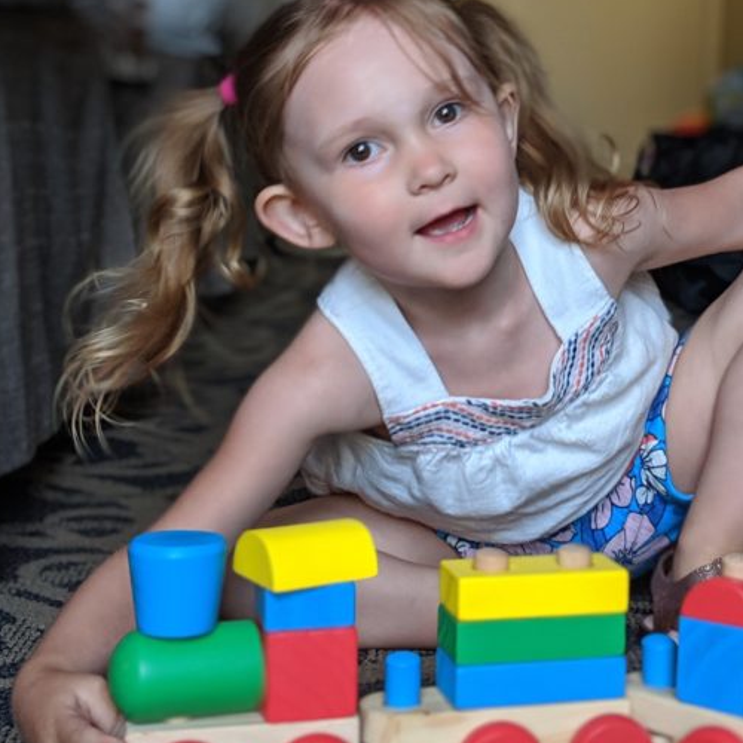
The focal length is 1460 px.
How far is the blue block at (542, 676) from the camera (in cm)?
76.9
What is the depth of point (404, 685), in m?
0.77
